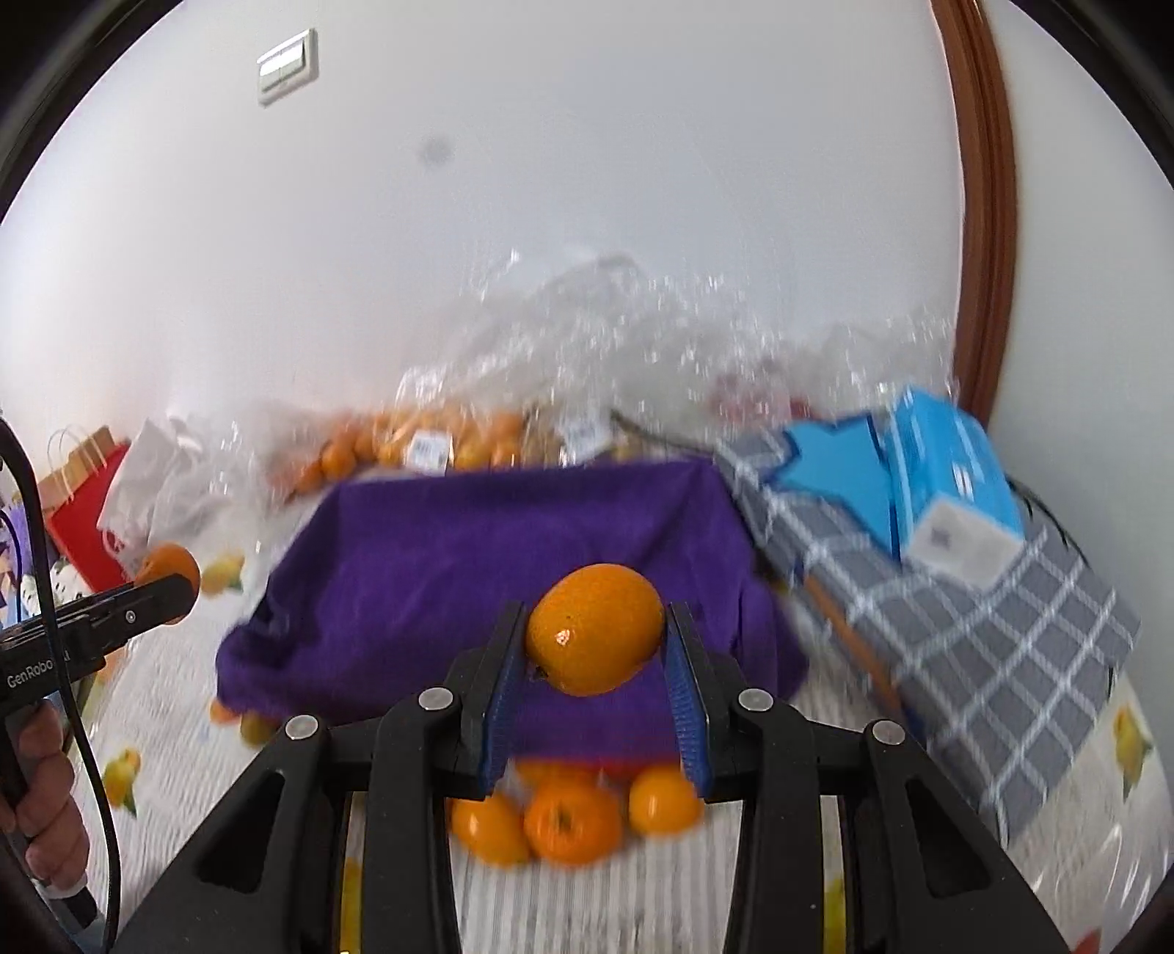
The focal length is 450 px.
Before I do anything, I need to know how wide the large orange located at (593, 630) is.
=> 3.4 centimeters wide.
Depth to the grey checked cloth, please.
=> The grey checked cloth sits about 16.9 centimeters away.
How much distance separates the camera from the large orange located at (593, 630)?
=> Roughly 9.9 centimeters from the viewpoint.
